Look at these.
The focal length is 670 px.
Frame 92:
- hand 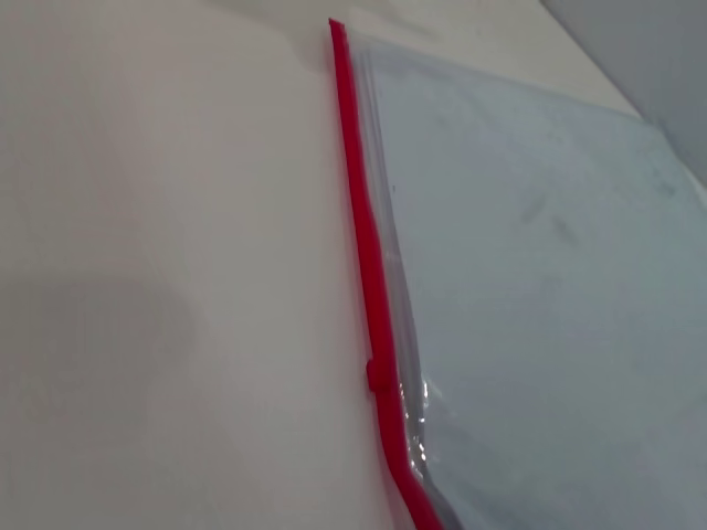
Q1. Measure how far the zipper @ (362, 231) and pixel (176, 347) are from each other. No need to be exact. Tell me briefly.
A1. Just about 9 cm.

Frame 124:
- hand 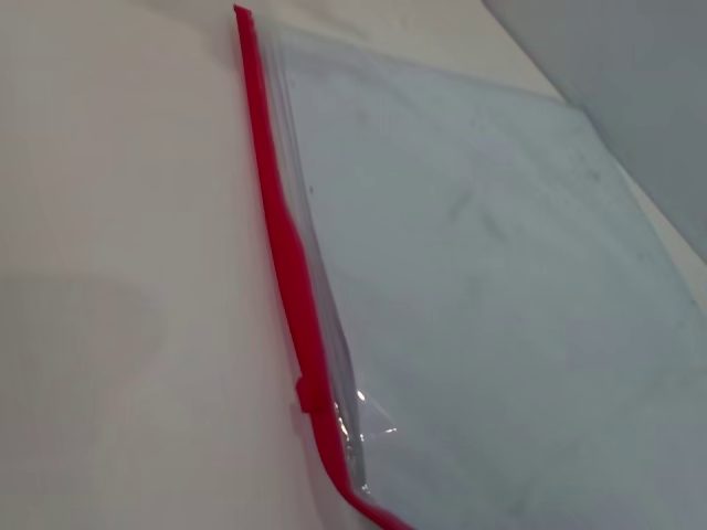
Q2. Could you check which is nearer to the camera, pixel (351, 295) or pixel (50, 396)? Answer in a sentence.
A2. Pixel (50, 396) sits closer.

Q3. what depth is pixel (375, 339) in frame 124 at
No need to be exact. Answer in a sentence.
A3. I'd say 24 cm.

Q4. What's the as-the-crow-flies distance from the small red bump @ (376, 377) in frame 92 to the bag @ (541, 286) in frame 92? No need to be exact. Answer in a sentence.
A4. My estimate is 10 cm.

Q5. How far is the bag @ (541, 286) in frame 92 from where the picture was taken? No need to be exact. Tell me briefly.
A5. Somewhere near 29 cm.

